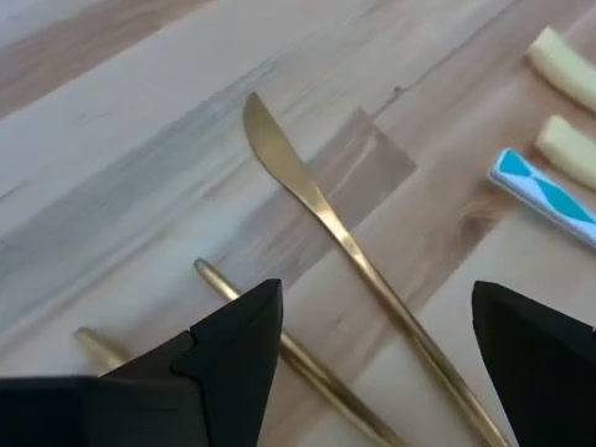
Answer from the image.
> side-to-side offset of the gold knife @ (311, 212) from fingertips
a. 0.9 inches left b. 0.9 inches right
a. 0.9 inches left
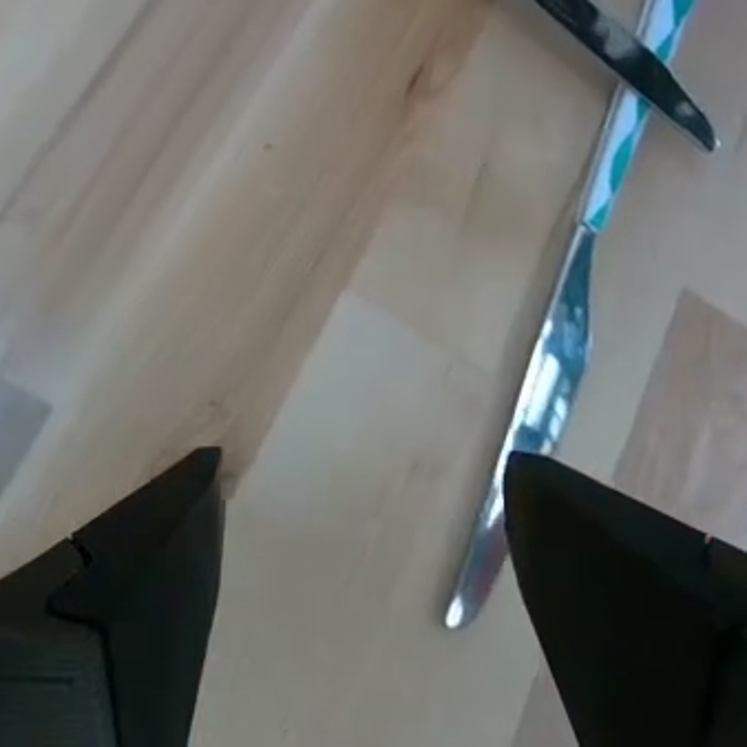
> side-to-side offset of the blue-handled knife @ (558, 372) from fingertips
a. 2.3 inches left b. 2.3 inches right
b. 2.3 inches right
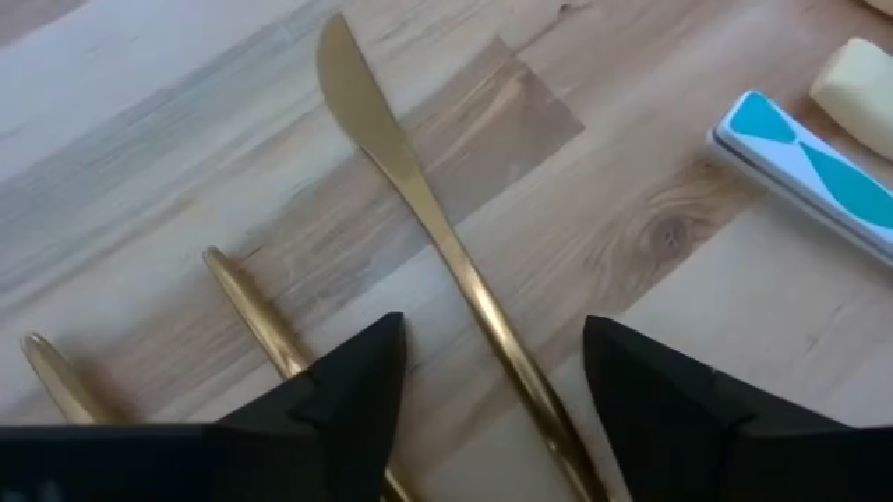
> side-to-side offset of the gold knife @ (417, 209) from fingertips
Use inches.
0.7 inches left
